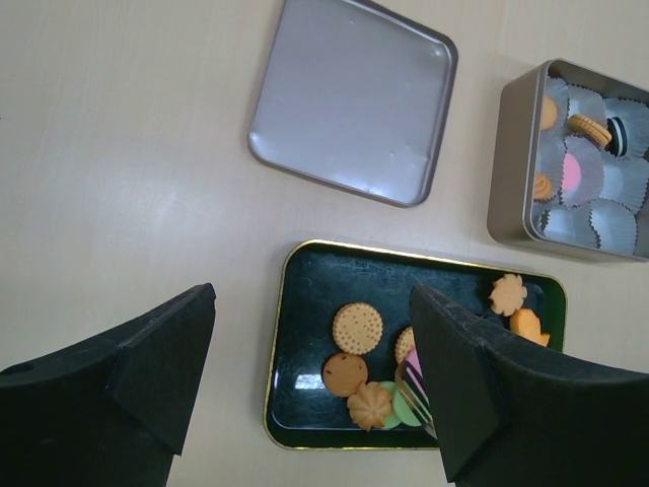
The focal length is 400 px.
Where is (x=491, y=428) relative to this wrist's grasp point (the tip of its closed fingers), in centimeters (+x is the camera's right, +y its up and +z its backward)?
(3.8, -1.8, 7.3)

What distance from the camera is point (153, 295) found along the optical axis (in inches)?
12.91

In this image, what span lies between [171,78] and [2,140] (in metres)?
0.136

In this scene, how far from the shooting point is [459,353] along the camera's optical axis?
0.309 ft

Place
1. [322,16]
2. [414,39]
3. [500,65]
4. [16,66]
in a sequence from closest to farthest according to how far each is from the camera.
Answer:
[16,66], [322,16], [414,39], [500,65]

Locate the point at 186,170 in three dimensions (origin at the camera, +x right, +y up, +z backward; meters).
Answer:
(-0.121, 0.067, -0.338)

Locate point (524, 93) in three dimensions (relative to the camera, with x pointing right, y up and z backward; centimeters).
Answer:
(20.1, 15.8, -40.1)

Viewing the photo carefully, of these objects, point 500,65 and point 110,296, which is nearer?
point 110,296

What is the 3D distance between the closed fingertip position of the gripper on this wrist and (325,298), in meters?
0.221

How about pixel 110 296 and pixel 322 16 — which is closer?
pixel 110 296

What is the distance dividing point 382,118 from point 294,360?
24.7 centimetres

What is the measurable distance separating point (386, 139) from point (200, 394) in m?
0.291

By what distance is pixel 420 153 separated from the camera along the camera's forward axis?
40.1cm

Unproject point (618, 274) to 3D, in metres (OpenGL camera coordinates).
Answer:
(0.352, -0.030, -0.475)

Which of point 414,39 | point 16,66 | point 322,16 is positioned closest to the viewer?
point 16,66

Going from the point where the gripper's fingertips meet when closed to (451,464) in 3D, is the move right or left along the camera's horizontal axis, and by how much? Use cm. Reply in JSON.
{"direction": "right", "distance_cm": 3.8}

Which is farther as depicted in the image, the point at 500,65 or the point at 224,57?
the point at 500,65

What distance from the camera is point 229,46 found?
351mm

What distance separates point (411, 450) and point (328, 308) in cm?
15.3

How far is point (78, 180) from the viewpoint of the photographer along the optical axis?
0.314m

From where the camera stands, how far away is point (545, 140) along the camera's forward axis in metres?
0.422

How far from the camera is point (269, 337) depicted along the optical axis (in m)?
0.354

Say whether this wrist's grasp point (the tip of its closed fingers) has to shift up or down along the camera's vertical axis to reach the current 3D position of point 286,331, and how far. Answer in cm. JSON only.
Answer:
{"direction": "down", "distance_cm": 5.7}

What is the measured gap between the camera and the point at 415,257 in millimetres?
376

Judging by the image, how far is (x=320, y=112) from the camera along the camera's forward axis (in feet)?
1.222

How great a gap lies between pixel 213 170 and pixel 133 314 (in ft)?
0.448

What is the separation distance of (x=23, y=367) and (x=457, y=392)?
93 millimetres
